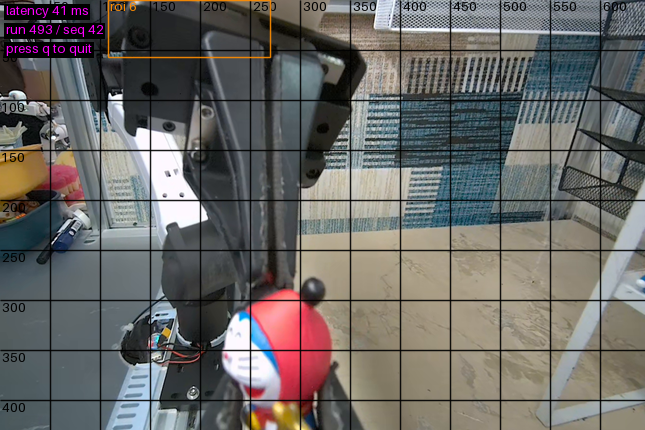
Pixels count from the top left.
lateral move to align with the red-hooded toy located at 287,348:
right 0.3 centimetres
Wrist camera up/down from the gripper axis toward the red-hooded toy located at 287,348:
up
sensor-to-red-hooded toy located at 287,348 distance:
7.8 centimetres
